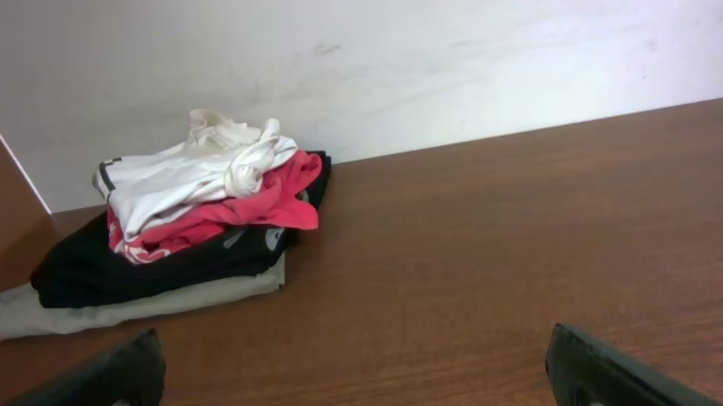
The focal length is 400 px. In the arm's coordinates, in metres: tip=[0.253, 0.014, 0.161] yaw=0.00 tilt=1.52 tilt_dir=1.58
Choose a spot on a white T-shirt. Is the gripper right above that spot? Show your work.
White T-shirt: at (193, 181)
Going straight down, the gripper lands: below the picture
Error right in the picture ~ -0.171 m
Error up in the picture ~ 0.277 m
Picture right, in the arm's axes = (cos(yaw), sin(yaw)) = (cos(0.00), sin(0.00)) = (1.000, 0.000)
Picture up, in the arm's axes = (-sin(yaw), cos(yaw)) = (0.000, 1.000)
Move = error right * picture right + error up * picture up = -0.171 * (1.000, 0.000) + 0.277 * (0.000, 1.000) = (-0.171, 0.277) m
Target = tip + move = (0.253, 0.014) + (-0.171, 0.277) = (0.082, 0.291) m
Distance to move = sqrt((-0.171)**2 + 0.277**2) = 0.326 m
Lined up (within 0.02 m)? 0.326 >= 0.02, so no
